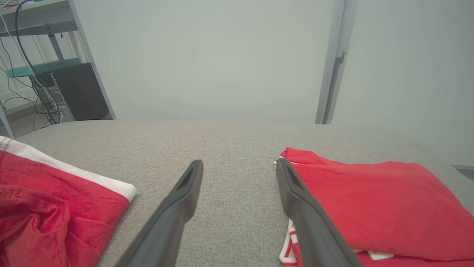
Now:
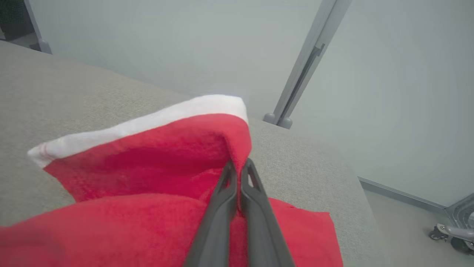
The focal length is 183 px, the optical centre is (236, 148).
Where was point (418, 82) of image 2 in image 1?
[443, 54]
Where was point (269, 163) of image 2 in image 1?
[342, 145]
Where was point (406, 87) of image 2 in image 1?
[433, 62]
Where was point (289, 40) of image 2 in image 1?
[312, 59]
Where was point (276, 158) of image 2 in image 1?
[345, 141]
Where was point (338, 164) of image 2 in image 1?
[403, 137]
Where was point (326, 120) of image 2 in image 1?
[369, 114]
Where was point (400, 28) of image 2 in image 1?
[405, 18]
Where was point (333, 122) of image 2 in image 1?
[377, 114]
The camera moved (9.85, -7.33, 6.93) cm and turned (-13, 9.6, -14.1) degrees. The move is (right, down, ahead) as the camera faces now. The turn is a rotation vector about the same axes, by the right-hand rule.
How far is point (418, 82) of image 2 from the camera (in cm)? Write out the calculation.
Match in image 1: (443, 54)
Lens distortion: too large to triangulate
Depth ≈ 52.5 cm
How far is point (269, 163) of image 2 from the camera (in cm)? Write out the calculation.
Match in image 1: (342, 145)
Lens distortion: small
Corrected for the turn = (342, 145) rotated by (13, -9.6, 14.1) degrees = (308, 126)
Shift in x = 308 − 269 = 39 px
Pixels from centre = 308 − 236 = 72 px
Depth = (focal length × move right − pixels from centre × move ahead) ÷ shift = (183 × 9.85 − 72 × 6.93) ÷ 39 = (1802.55 − 498.96) ÷ 39 = 1303.59 ÷ 39 = 33.4 cm
